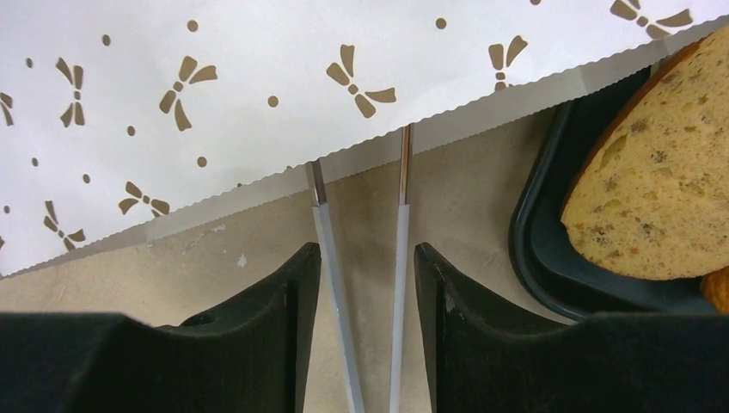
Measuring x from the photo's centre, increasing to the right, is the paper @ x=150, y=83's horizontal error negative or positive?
negative
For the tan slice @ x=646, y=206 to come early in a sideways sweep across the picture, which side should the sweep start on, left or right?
right
